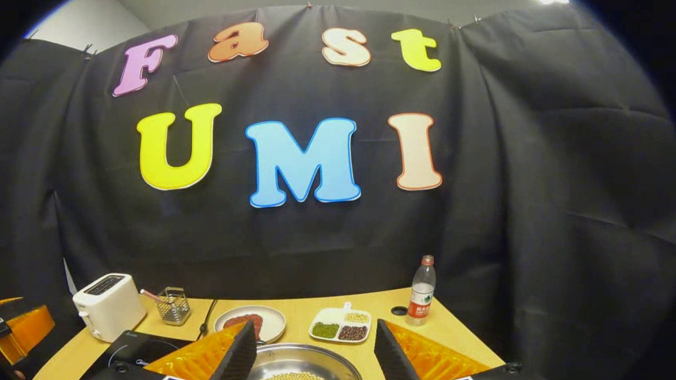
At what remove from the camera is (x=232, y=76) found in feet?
2.346

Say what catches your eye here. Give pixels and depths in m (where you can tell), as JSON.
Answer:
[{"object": "wire holder", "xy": [174, 305]}, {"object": "plastic bottle", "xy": [419, 291], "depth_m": 0.582}, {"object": "white toaster", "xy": [107, 305]}]

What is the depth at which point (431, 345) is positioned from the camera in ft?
0.304

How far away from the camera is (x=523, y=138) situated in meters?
0.707

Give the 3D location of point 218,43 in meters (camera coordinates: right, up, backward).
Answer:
(-0.414, 0.639, -0.694)

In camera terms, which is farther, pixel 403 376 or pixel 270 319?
pixel 270 319

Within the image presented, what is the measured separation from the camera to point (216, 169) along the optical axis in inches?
28.63

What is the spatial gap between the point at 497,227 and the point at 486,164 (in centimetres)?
27.1

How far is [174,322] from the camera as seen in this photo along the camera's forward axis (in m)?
0.519

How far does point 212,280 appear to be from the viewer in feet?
2.432

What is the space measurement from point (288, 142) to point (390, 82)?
43.8cm

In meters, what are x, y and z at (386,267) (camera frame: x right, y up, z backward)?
(0.176, -0.309, -0.839)

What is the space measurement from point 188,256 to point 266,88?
0.700 metres

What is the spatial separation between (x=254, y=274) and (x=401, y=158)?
0.672 m

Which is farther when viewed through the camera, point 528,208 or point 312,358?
point 528,208

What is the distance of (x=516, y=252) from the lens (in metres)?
0.697

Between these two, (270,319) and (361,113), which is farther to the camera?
(361,113)

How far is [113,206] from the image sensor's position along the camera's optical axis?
65.0cm
